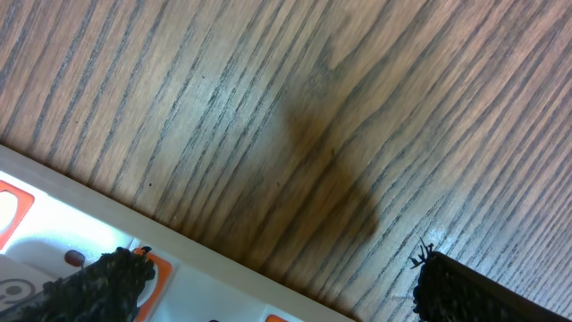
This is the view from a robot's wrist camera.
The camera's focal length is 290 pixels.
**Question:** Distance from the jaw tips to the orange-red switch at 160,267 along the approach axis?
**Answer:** 0.005 m

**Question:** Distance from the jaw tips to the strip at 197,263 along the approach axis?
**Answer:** 0.010 m

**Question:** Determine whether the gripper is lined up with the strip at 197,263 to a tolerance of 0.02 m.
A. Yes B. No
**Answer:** B

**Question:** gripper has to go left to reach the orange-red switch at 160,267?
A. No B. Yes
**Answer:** B

